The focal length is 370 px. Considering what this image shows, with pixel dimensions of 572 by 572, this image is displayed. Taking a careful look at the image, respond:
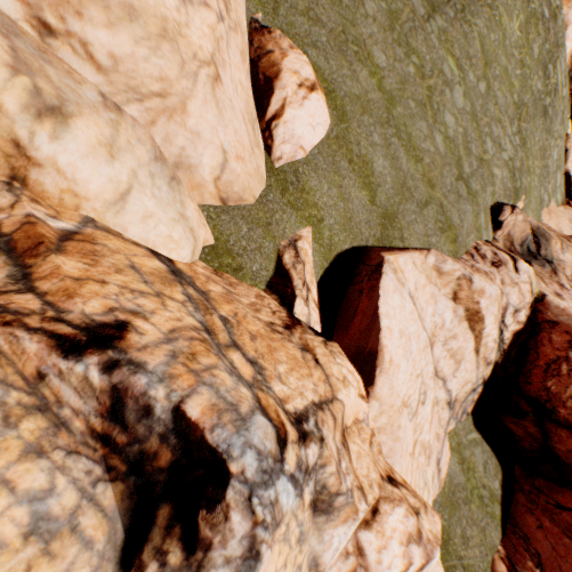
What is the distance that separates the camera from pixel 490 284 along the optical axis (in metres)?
12.4

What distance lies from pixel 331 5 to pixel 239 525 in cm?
1484

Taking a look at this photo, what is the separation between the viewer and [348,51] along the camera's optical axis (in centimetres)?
1239

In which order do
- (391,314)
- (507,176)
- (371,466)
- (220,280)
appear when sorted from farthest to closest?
(507,176), (391,314), (220,280), (371,466)

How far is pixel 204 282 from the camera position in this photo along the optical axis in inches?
226

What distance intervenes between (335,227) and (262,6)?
22.0 feet

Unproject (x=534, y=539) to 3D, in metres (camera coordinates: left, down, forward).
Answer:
(-8.53, 8.74, 12.26)

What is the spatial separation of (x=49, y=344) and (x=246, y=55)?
9.35 metres

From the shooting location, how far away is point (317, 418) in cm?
456

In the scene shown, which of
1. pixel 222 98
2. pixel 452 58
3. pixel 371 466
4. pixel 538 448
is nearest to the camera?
pixel 371 466

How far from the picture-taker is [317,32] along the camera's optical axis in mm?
11824

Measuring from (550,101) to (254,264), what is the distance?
2741 cm

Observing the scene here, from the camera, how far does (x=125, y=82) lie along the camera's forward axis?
638 cm

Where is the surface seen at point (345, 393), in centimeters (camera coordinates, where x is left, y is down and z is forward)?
(-96, 177, 589)

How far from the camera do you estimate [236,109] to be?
8.09 m

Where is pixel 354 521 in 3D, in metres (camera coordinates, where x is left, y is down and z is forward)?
(-0.79, 2.75, 4.09)

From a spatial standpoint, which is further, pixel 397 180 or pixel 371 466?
pixel 397 180

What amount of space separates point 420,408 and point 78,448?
964cm

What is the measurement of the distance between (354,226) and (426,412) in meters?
5.94

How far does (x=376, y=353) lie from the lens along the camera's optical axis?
26.7ft

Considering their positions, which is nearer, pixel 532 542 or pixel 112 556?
pixel 112 556

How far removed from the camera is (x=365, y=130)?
38.6 ft

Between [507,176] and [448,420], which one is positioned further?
[507,176]
